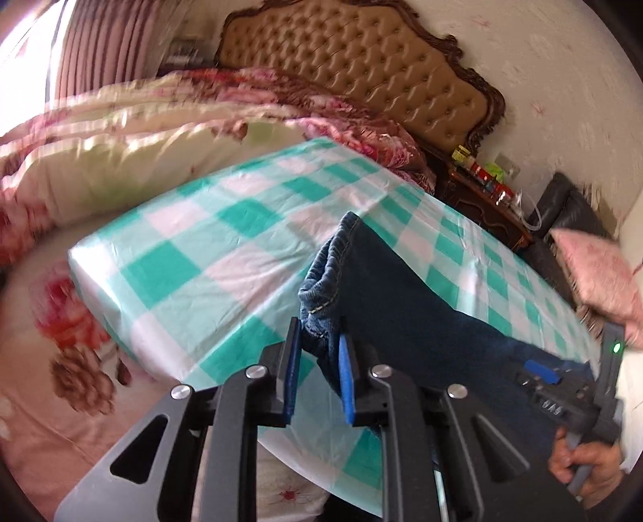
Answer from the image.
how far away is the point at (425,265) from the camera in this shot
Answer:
Maybe 0.31 m.
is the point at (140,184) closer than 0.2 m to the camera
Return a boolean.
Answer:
false
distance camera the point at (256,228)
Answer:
That's 0.24 m.
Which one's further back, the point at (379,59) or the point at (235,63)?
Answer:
The point at (235,63) is further.
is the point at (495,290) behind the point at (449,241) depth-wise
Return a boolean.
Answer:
false
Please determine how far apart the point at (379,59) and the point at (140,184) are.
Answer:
Looks like 1.41 m.
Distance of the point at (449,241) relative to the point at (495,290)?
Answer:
I get 0.12 m.
